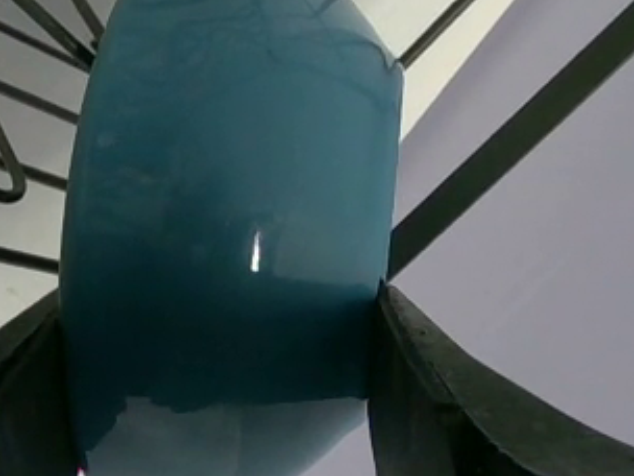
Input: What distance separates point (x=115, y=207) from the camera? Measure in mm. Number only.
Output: 113
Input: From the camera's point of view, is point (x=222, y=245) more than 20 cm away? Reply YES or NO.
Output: NO
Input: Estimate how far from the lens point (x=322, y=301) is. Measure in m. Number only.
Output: 0.124
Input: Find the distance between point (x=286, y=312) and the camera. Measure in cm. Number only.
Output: 12.1
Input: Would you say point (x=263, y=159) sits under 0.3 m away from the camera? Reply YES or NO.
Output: YES
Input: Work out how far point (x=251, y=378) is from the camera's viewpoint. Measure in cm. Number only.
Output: 12.1
